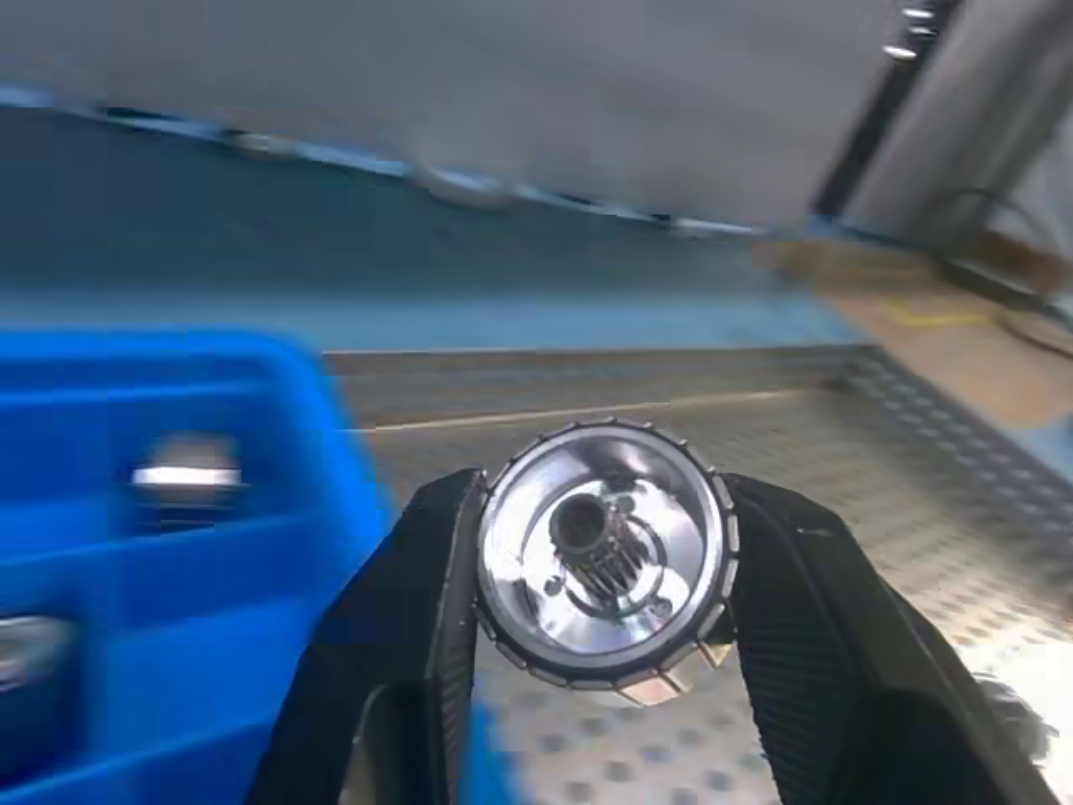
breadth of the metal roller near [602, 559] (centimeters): 3.6
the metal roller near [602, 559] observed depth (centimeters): 9.2
